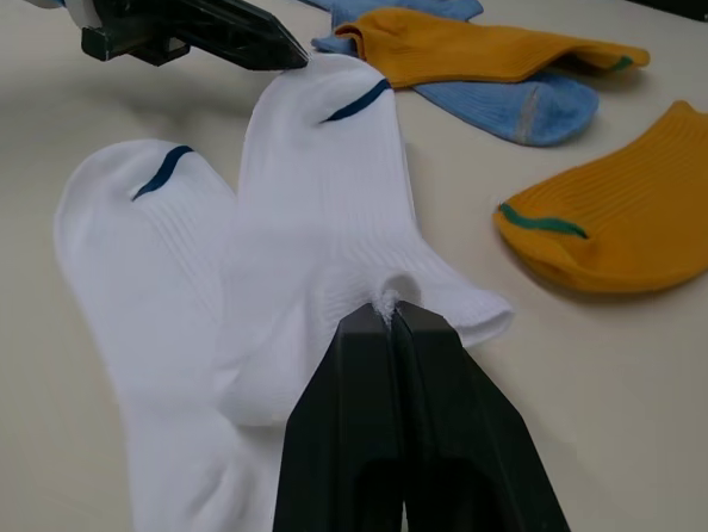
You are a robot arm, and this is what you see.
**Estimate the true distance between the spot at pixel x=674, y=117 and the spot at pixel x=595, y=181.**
~9.1 centimetres

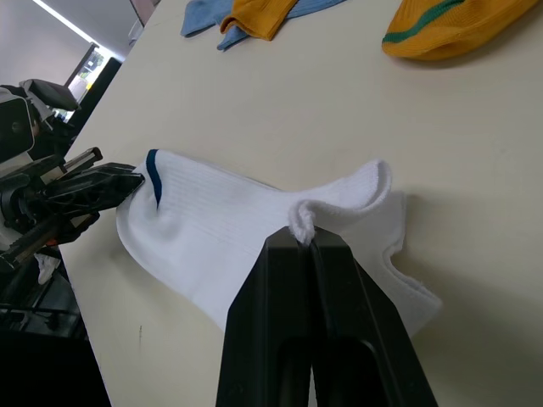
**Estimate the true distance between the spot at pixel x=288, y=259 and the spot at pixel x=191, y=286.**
~13.4 centimetres

